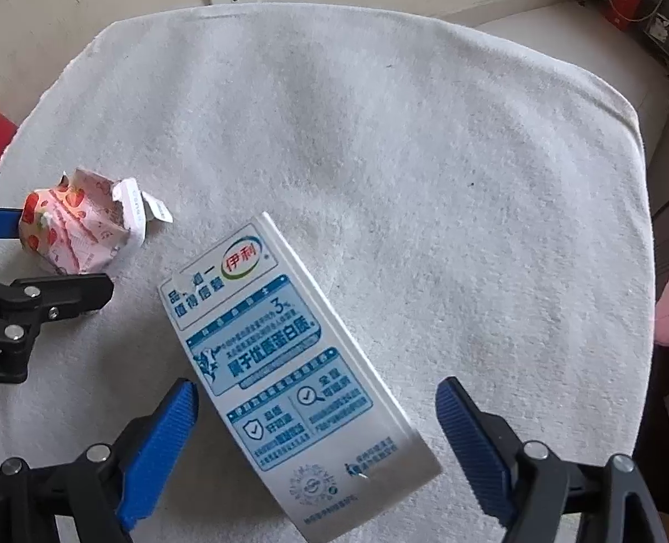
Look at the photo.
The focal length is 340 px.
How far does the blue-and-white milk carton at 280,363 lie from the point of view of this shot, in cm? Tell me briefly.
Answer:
The blue-and-white milk carton at 280,363 appears at a camera distance of 10.3 centimeters.
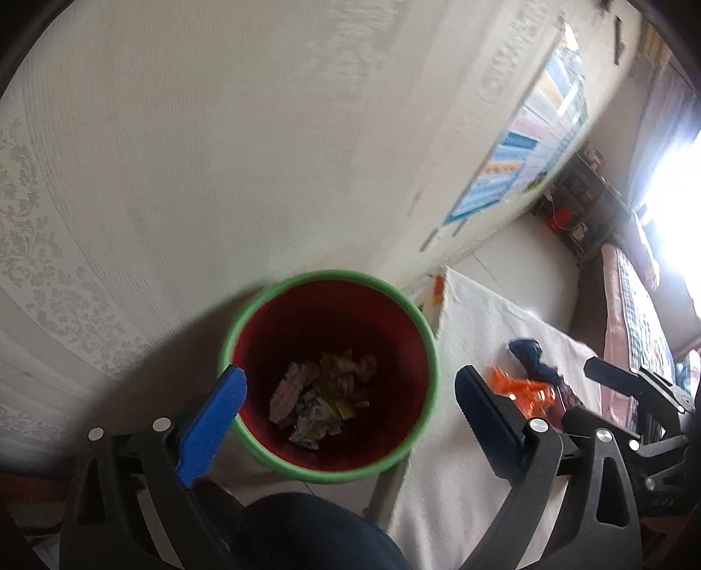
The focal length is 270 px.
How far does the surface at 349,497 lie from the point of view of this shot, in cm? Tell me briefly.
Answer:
The surface at 349,497 appears at a camera distance of 58.7 centimeters.
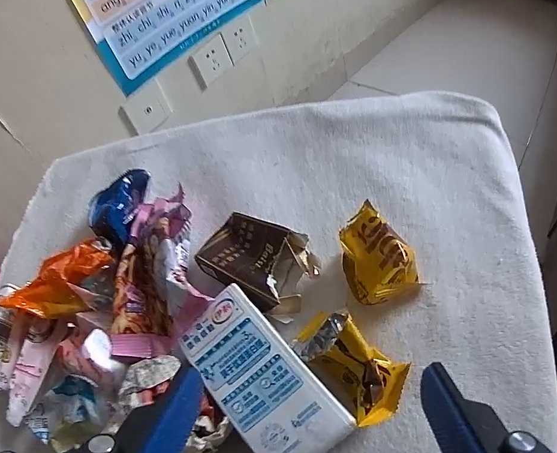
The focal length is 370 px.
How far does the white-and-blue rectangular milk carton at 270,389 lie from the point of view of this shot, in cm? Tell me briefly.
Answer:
The white-and-blue rectangular milk carton at 270,389 appears at a camera distance of 17.9 centimeters.
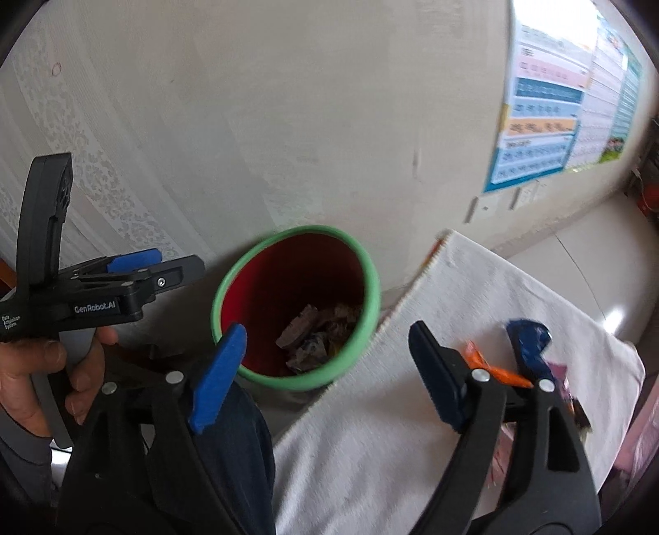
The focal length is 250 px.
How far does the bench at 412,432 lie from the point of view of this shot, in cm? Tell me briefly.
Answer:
The bench at 412,432 appears at a camera distance of 23.3 centimeters.
